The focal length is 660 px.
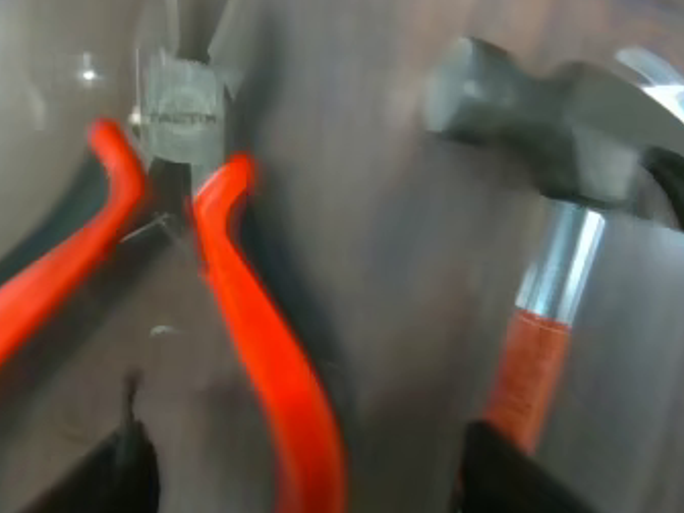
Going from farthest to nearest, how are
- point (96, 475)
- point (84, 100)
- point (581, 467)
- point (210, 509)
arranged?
point (581, 467)
point (210, 509)
point (84, 100)
point (96, 475)

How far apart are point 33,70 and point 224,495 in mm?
81

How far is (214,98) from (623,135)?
6.8cm

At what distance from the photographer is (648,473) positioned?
0.493 ft

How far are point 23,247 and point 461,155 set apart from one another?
7.6 cm

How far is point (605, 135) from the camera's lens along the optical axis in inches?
4.41

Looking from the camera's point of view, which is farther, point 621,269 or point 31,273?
point 621,269

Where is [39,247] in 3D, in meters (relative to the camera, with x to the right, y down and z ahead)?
(-0.047, -0.001, 0.100)

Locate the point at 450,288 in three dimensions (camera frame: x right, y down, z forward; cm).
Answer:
(2.0, 0.6, 12.6)

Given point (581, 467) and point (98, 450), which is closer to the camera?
point (98, 450)

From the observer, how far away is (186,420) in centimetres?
11.7

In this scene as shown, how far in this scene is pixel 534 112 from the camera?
10.9cm

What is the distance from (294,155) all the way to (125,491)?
0.195 feet

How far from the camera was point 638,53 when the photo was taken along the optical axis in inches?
4.96

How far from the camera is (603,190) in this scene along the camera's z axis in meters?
0.11

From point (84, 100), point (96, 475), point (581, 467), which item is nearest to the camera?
point (96, 475)

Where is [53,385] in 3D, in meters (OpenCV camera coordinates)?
(-0.049, 0.022, 0.109)

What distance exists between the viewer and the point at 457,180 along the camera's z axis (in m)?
0.12

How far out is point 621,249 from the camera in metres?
0.13

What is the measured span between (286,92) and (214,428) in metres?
0.06

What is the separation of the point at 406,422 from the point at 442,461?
0.040ft

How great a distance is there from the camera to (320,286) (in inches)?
4.66

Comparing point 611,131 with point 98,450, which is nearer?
point 98,450
